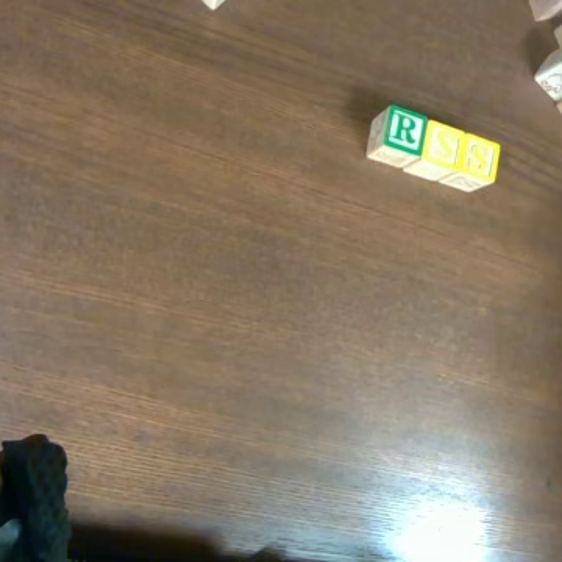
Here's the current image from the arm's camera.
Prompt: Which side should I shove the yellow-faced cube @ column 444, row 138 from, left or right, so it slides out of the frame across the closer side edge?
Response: Left.

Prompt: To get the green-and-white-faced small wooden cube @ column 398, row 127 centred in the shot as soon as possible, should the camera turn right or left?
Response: Right.

